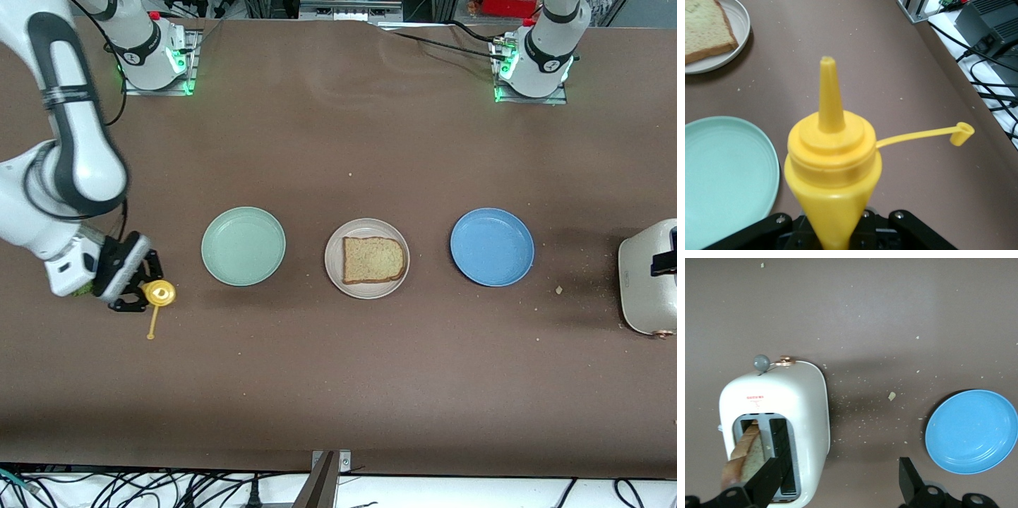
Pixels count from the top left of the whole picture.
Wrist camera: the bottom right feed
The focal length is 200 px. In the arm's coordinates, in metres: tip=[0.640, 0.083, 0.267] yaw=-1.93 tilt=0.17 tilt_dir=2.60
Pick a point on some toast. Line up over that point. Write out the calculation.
Toast: at (743, 459)
Where the gripper would land: (852, 381)
Offset right in the image ≈ -0.126 m
Offset up in the image ≈ -0.044 m
Image right, in the arm's axes = (cos(yaw), sin(yaw)) = (cos(-1.93), sin(-1.93)) = (-0.352, -0.936)
Image up, in the arm's axes = (-sin(yaw), cos(yaw)) = (0.936, -0.352)
Move = offset right * image right + offset up * image up = -0.126 * (-0.352, -0.936) + (-0.044) * (0.936, -0.352) = (0.003, 0.133) m
Target = tip + move = (0.640, 0.083) + (0.003, 0.133) = (0.643, 0.216) m
Distance to move = sqrt(0.003^2 + 0.133^2) = 0.133 m
Lined up already (within 0.02 m)? 0.133 >= 0.02, so no
